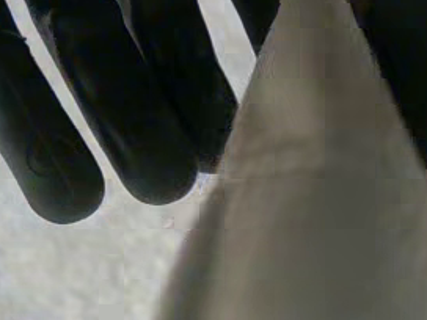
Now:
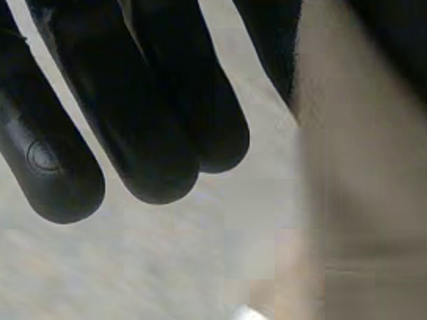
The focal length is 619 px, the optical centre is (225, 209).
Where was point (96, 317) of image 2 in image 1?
out of view
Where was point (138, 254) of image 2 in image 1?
out of view
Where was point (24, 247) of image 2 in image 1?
out of view
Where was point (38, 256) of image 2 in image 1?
out of view
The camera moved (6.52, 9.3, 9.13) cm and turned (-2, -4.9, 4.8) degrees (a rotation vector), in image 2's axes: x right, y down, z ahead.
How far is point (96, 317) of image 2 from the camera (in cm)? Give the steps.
In image 1: out of view, so can't triangulate
Depth ≈ 62.4 cm
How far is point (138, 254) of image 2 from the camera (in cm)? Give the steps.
In image 1: out of view, so can't triangulate
Depth ≈ 63.2 cm
